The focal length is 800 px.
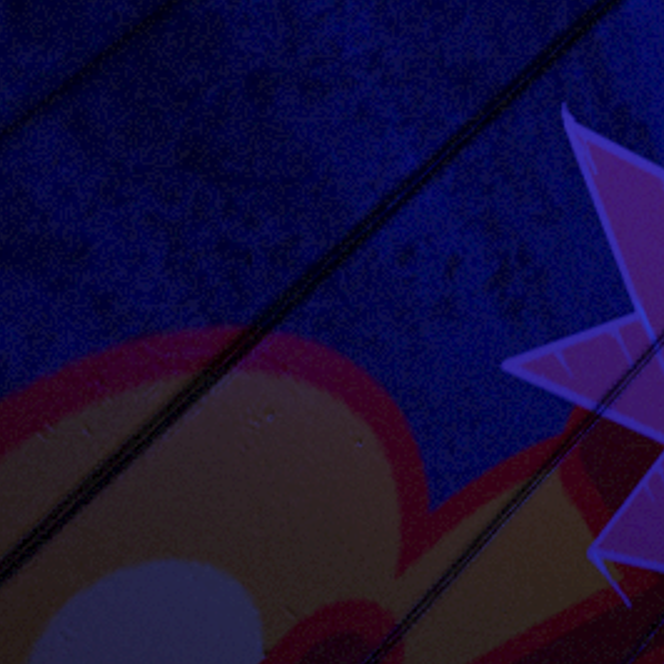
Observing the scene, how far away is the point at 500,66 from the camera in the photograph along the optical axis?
197cm

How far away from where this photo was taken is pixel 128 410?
1618 millimetres

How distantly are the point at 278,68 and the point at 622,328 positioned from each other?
1.20 m

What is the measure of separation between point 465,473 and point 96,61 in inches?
48.5

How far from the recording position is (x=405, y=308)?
191 cm

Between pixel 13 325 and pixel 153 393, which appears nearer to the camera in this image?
pixel 13 325

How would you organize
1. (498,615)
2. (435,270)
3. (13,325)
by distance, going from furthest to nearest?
(498,615) > (435,270) > (13,325)

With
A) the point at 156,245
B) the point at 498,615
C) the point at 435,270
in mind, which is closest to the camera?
the point at 156,245

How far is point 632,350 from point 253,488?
4.01ft

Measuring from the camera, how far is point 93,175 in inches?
61.3

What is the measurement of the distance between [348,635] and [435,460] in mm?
500

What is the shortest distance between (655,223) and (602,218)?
21cm

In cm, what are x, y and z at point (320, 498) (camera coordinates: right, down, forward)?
(-2, 40, 185)

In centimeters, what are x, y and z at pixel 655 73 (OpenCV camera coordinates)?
(85, -65, 222)

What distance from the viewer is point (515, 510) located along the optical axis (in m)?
2.16

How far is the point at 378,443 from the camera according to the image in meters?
1.91

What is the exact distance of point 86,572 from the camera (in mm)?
1598

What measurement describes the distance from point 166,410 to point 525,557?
45.6 inches

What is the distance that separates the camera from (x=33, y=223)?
1514 mm

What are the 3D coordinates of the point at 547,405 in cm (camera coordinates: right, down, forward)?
(60, 21, 217)

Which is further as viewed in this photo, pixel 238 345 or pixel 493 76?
pixel 493 76

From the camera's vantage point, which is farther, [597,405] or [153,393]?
[597,405]

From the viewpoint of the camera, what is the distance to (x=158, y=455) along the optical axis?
1653 millimetres
